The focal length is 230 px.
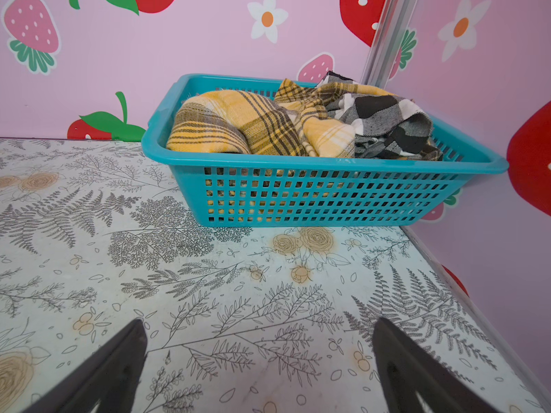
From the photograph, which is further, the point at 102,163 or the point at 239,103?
the point at 102,163

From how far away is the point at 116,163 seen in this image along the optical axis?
0.352 metres

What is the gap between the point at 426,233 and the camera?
344 mm

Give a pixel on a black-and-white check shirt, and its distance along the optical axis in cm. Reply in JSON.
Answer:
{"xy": [387, 121], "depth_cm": 25.3}

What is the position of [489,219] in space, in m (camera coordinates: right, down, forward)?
(0.241, 0.014, 0.281)

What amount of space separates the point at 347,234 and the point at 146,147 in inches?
9.61

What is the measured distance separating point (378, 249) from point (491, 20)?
28.3 cm

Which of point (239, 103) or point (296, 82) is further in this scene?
point (296, 82)

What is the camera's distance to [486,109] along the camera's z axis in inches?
11.24

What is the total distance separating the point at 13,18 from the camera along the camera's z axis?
12.34 inches

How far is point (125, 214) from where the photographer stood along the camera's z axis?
273 millimetres

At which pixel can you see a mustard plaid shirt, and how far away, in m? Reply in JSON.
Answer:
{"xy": [255, 125], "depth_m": 0.255}

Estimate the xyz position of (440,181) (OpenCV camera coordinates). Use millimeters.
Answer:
(171, -25, 254)

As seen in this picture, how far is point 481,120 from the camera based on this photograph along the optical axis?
0.947 ft

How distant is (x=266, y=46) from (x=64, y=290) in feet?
1.384

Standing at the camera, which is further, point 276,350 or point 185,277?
point 185,277

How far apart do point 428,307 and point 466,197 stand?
146 mm

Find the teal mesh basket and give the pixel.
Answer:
(308, 193)

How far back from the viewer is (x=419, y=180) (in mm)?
248

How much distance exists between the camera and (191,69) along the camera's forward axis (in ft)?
1.291
